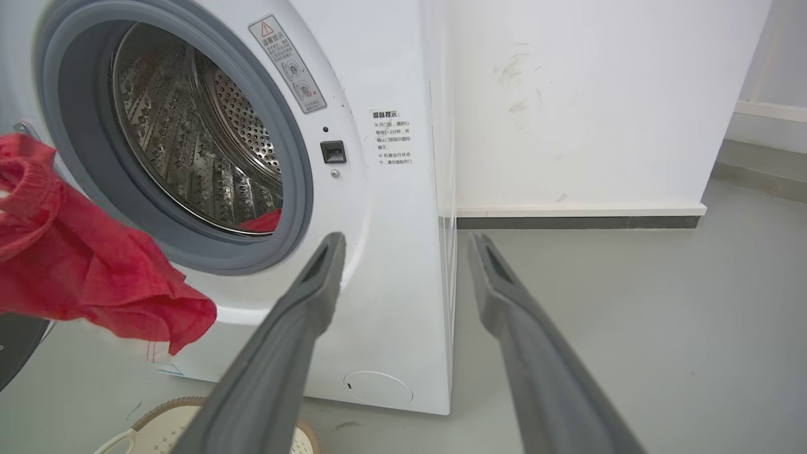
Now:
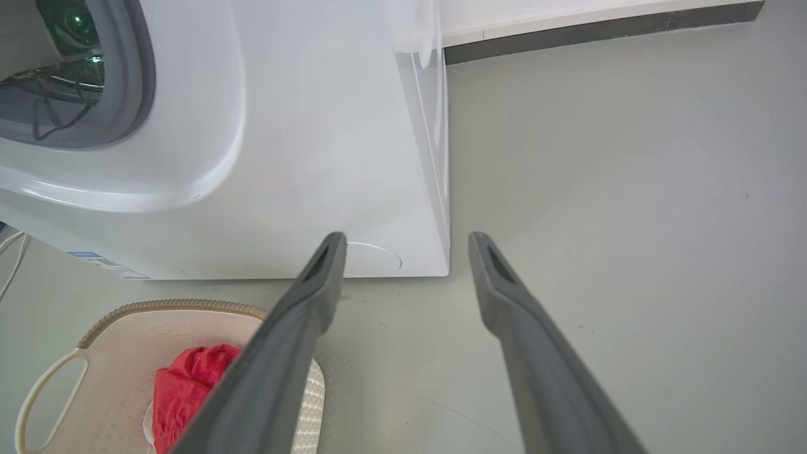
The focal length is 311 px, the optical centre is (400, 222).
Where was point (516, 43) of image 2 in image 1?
[512, 223]
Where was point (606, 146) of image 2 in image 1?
[581, 316]
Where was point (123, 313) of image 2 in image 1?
[178, 404]
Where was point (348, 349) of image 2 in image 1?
out of view
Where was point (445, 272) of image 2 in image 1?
[447, 411]
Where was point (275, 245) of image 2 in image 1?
[317, 364]
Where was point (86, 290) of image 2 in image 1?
[112, 375]
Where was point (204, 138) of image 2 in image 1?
hidden
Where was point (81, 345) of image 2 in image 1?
[134, 427]
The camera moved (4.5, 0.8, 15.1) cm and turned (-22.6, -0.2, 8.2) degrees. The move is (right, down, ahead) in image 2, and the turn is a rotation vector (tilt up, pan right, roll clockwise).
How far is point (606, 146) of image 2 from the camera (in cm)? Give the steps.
Same point in image 1: (581, 316)
Lens distortion: small
Without the rotation = (581, 316) rotated by (22.6, 0.2, -8.2) degrees = (581, 165)
Shift in x = 581 - 606 = -25 px
Pixels from centre = 581 - 400 = 181 px
Depth = (focal length × move right - pixels from centre × move ahead) / shift = (311 × 4.5 - 181 × 15.1) / (-25) = (1399.5 - 2733.1) / (-25) = -1333.6 / (-25) = 53.3 cm
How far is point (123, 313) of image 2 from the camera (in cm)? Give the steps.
Same point in image 1: (178, 404)
Lens distortion: too large to triangulate
Depth by eye ≈ 37.8 cm
